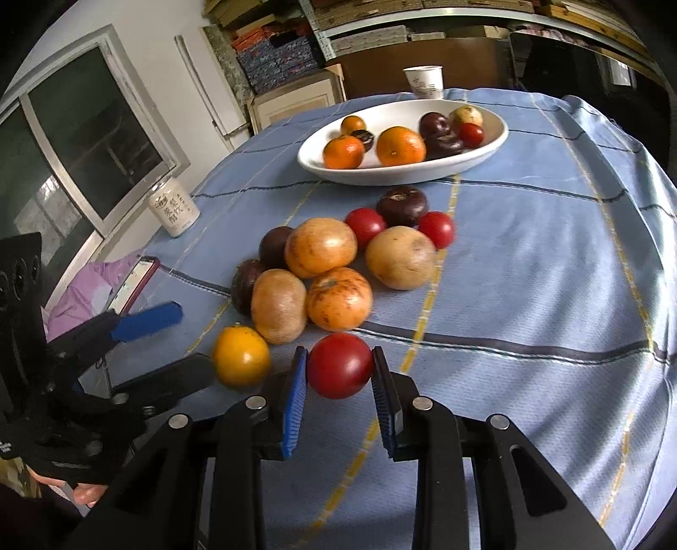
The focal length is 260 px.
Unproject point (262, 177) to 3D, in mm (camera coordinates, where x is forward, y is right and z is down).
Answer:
(373, -123, -177)

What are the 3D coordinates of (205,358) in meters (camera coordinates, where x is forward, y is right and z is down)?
(0.105, -0.062, 0.032)

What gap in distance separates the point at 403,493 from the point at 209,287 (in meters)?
0.237

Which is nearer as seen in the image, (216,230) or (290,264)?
(290,264)

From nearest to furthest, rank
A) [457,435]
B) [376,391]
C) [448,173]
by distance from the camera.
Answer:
[457,435] < [376,391] < [448,173]

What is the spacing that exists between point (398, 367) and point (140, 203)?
1436mm

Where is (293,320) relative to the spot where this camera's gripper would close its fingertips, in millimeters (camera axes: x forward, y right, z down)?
(15, -28, -19)

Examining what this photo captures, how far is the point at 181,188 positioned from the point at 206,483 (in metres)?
0.391

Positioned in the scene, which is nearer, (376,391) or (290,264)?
(376,391)

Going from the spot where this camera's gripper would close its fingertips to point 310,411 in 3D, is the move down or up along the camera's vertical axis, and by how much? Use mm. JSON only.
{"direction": "down", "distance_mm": 30}

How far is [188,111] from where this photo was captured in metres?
1.022

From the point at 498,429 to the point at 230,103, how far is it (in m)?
1.816

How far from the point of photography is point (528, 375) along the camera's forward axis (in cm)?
10.3

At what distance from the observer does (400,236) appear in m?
0.152

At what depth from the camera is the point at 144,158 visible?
3.196ft

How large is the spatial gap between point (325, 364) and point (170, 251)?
35.1 cm

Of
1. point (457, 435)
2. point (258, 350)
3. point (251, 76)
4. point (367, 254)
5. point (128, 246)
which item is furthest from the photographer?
point (251, 76)

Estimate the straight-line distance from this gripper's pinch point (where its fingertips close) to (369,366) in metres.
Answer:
0.022

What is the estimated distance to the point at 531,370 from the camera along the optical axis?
0.104m

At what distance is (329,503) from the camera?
0.092 metres

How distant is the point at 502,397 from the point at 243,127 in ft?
5.926

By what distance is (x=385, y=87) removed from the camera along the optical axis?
99.9 cm

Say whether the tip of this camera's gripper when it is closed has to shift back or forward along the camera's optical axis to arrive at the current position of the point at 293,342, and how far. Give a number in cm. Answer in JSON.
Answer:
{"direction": "forward", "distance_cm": 3.4}

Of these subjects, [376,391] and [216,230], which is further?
[216,230]

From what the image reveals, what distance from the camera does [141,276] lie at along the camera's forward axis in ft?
1.022

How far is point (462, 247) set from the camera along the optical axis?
0.555ft

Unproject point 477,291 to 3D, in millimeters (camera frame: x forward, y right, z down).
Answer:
(145, 84, 2)
